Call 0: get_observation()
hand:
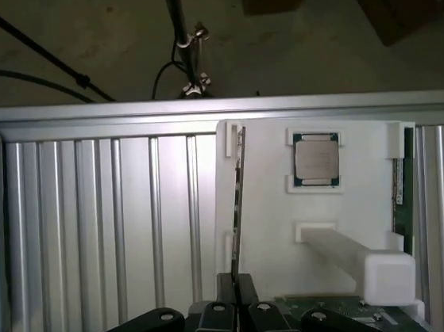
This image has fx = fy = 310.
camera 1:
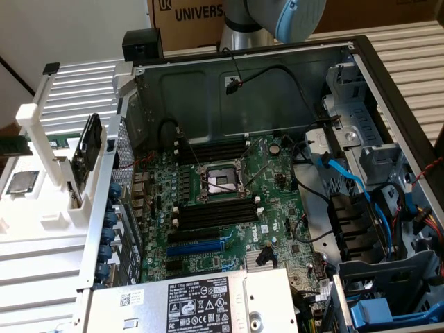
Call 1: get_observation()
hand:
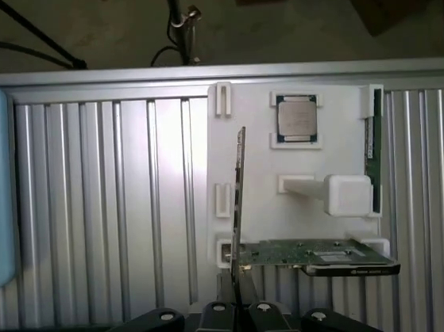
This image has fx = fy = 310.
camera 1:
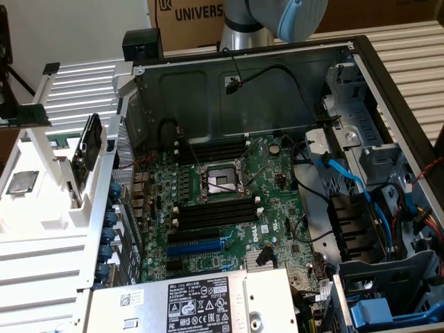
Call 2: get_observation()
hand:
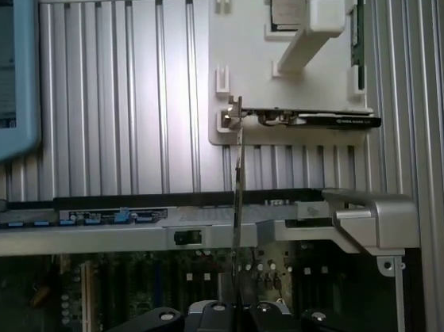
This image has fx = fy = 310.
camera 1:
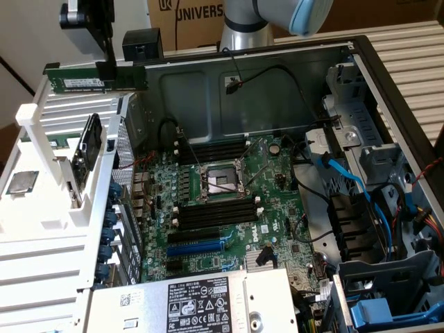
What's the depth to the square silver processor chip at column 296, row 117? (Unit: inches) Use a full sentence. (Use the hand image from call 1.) The square silver processor chip at column 296, row 117 lies at roughly 13.6 in from the camera.
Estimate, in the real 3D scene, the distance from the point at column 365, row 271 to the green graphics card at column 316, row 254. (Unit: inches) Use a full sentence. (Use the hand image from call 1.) A straight line from the point at column 365, row 271 to the green graphics card at column 316, row 254 would be 1.8 in long.
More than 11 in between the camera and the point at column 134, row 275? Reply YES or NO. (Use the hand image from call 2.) YES
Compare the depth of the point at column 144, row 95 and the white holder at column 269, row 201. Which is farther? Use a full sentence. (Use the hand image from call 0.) When the point at column 144, row 95 and the white holder at column 269, row 201 are compared by camera distance, the farther is the point at column 144, row 95.
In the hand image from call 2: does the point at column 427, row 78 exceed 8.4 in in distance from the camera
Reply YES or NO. YES
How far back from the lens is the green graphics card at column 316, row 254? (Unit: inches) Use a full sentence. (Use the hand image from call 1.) The z-distance from the camera to the green graphics card at column 316, row 254 is 12.1 in.
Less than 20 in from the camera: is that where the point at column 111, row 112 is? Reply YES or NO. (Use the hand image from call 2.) YES
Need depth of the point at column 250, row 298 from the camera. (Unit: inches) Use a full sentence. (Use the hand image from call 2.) The estimated depth of the point at column 250, row 298 from the camera is 4.8 in.
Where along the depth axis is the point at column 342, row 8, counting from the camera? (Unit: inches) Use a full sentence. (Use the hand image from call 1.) The point at column 342, row 8 lies at roughly 49.7 in from the camera.
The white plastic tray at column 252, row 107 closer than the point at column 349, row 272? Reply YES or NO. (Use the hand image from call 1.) NO
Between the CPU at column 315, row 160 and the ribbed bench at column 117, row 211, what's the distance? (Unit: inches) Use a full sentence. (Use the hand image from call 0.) Between the CPU at column 315, row 160 and the ribbed bench at column 117, row 211, the distance is 8.2 in.
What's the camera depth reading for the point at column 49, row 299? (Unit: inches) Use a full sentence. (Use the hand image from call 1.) The camera's distance to the point at column 49, row 299 comes out to 13.7 in.
